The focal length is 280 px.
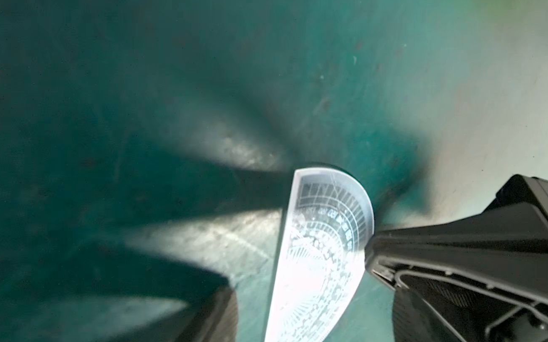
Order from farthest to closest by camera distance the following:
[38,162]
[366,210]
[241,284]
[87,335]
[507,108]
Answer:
1. [507,108]
2. [366,210]
3. [241,284]
4. [87,335]
5. [38,162]

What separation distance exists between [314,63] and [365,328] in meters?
0.16

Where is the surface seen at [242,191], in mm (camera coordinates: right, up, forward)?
(-9, -5, 87)

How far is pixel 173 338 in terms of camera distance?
0.319 feet

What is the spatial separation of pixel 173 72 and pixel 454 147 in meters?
0.15

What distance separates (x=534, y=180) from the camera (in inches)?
5.40

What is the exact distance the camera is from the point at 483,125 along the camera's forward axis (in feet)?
0.51

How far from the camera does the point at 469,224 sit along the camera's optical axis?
0.12 metres

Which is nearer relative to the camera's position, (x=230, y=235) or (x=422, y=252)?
(x=230, y=235)

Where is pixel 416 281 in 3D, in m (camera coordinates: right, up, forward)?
(0.067, -0.049, 0.129)

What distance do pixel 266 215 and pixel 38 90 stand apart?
0.204 ft

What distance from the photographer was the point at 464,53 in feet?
0.39

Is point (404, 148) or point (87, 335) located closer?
point (87, 335)

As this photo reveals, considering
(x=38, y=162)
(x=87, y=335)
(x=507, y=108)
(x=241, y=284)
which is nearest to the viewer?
(x=38, y=162)

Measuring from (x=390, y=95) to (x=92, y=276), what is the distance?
0.10m

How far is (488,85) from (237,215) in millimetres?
152

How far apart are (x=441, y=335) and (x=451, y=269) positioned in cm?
5.1

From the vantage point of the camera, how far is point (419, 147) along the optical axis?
12.8cm

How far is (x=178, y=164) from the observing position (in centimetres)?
7.4

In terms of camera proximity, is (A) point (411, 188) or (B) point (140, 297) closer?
(B) point (140, 297)

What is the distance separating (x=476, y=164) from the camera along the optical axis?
6.79 inches

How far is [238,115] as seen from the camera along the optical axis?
0.249 feet

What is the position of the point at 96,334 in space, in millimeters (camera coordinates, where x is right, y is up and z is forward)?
(-44, -39, 83)
